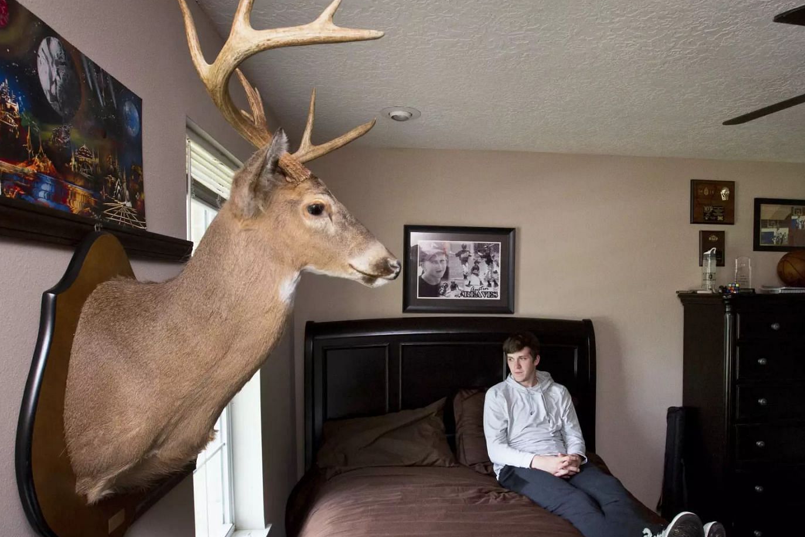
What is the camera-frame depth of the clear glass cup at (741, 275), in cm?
344.3
